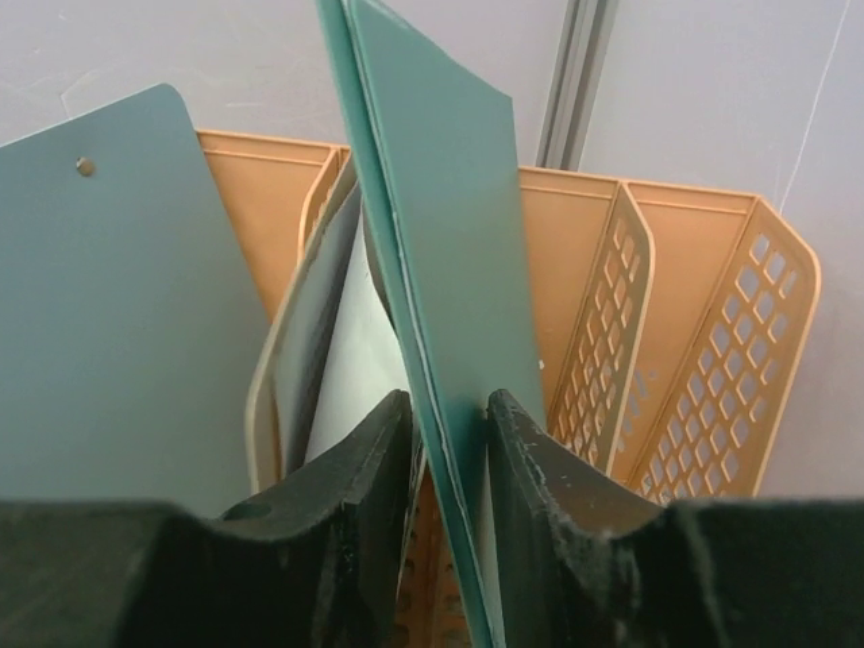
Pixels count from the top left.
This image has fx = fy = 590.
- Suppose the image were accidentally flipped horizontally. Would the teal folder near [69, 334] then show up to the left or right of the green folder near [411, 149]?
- Right
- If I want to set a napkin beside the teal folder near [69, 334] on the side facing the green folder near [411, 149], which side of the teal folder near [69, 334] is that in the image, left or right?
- Right
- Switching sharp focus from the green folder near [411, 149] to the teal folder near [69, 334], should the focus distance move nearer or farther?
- Farther
